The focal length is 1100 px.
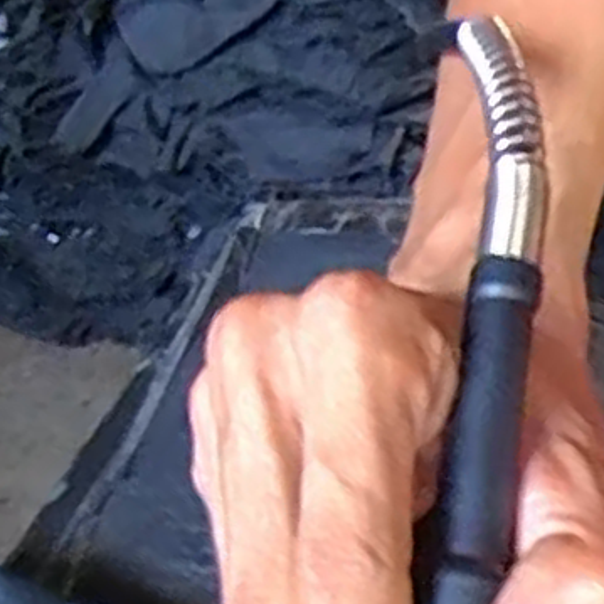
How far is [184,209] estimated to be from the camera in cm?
151.5

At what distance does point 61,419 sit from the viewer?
1708mm

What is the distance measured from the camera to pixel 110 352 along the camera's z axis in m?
1.813

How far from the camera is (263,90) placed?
1419mm

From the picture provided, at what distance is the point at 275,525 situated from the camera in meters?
0.197

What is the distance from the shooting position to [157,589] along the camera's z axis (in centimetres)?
26.8

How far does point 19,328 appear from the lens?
185.5cm

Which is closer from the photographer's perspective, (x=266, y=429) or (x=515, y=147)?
(x=266, y=429)

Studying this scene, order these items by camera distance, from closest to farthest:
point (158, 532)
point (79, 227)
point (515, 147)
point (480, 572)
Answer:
point (480, 572) → point (515, 147) → point (158, 532) → point (79, 227)

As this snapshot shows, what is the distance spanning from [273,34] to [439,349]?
4.072ft

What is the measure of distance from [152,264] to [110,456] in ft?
4.733

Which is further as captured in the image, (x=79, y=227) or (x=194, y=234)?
(x=79, y=227)

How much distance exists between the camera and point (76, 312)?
1794 millimetres

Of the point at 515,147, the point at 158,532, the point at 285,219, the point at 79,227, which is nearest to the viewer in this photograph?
the point at 515,147

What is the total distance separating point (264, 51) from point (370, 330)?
1250 mm

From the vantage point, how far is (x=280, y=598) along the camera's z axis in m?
0.190

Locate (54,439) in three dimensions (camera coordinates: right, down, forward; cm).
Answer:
(-38.4, 21.3, 168.4)

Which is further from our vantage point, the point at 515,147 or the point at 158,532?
the point at 158,532

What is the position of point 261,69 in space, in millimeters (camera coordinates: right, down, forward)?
(-52, -284, 1416)

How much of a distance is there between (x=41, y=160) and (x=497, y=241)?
1574 mm

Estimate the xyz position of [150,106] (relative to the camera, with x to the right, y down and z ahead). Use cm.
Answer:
(-20.3, -25.7, 150.9)

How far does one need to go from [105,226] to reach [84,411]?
0.293 meters

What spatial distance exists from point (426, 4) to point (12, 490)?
85.2 centimetres
